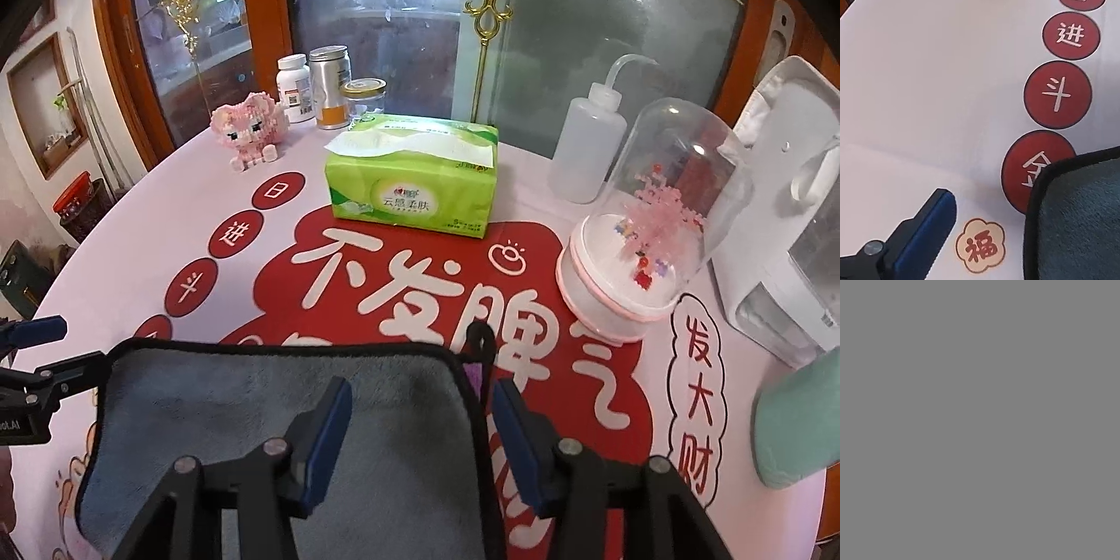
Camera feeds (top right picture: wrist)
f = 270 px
So how far is the surface at (x=975, y=66) from the surface at (x=1083, y=224), in centimeters? Just the number.
15.9

So how far is the surface at (x=920, y=64) from the surface at (x=992, y=232), in centimeters? Just the number.
16.3

So how far is the surface at (x=1083, y=57) from the surface at (x=871, y=126), in centimeters? Just the number.
20.3

Which is nearer in depth, the surface at (x=992, y=232) or the surface at (x=871, y=126)?
surface at (x=992, y=232)

the surface at (x=920, y=64) further than 50 centimetres from cam
Yes or no?
No

